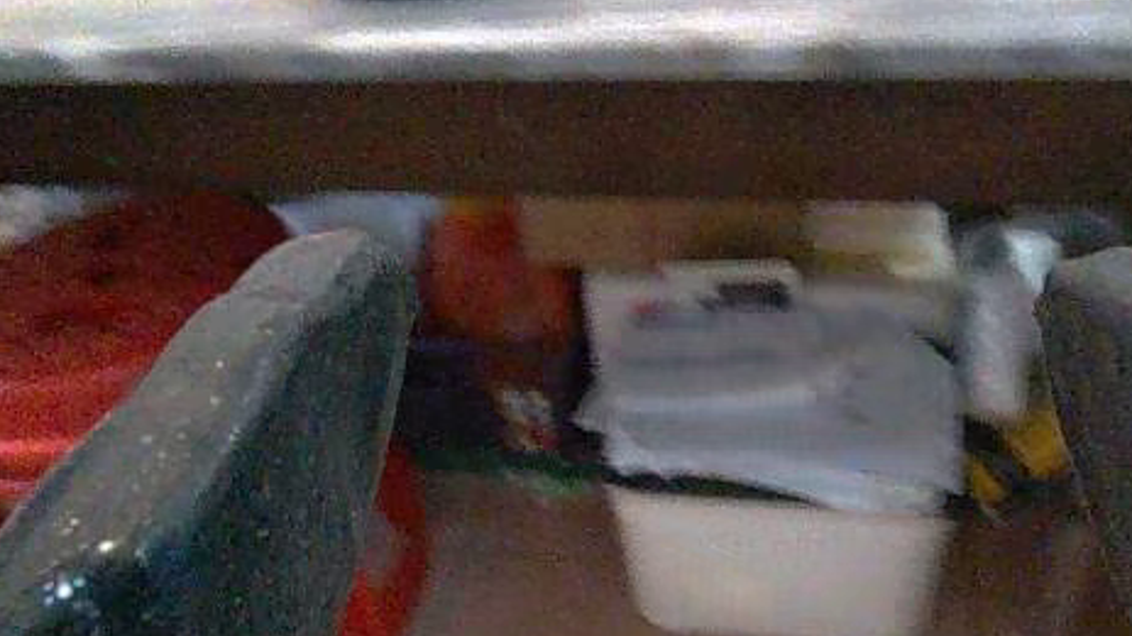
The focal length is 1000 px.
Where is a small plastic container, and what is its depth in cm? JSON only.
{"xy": [771, 568], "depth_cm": 94.9}
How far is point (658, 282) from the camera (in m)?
1.05
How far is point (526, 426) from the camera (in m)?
1.23
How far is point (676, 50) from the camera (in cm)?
43.2
